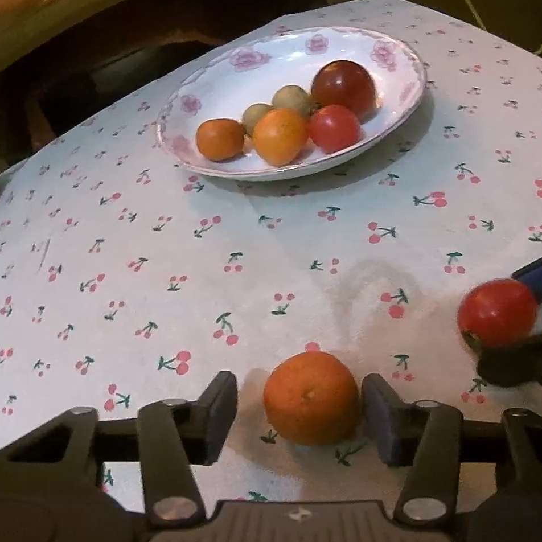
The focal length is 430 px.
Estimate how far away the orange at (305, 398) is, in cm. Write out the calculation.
Physical size ≈ 3.4 cm
Edge pixels: (263, 401), (358, 395)
Size in pixels = √((358 − 263)² + (401 − 395)²) = 95 px
Distance from the camera = focal length × physical size / size in pixels = 430 × 3.4 / 95 = 15.4 cm
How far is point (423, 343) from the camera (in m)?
0.17
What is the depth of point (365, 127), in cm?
25.1
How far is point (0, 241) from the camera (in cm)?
28.7
